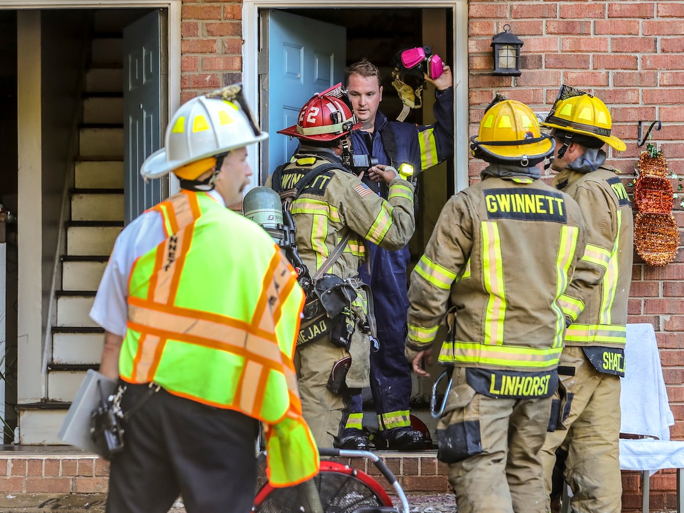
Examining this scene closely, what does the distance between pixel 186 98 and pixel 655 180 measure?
267 centimetres

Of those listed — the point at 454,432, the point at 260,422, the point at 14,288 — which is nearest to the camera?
the point at 454,432

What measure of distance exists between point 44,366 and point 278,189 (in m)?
4.41

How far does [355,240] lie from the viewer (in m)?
9.87

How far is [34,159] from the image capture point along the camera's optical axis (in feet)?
46.5

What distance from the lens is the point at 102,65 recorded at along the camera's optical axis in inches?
669

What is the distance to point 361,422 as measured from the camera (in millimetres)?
11288

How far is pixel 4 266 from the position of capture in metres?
13.6

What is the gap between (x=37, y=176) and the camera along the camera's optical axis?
14211mm

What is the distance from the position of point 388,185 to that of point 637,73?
162cm

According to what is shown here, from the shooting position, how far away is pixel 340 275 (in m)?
9.73

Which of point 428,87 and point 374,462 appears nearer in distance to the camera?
point 374,462

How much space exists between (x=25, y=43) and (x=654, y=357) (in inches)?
242

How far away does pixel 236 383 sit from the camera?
5.29m

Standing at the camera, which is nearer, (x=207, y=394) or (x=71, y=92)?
(x=207, y=394)

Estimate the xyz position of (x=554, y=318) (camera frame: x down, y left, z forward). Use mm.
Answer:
(257, -877, 7751)

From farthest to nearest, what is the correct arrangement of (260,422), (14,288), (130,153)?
(14,288)
(130,153)
(260,422)

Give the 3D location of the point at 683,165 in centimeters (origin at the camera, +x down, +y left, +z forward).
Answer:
(-51, -190, 1049)

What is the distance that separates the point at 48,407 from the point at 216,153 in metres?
7.54

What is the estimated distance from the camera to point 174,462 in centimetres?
528

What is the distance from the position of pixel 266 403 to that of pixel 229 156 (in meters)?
0.79

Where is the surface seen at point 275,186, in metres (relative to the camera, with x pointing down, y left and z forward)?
(-0.38, 0.36, 10.07)

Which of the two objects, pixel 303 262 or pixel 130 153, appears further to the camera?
pixel 130 153
